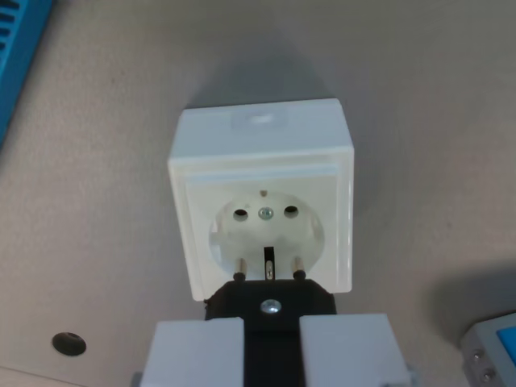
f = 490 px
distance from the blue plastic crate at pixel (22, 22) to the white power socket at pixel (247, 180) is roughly 8.3 centimetres
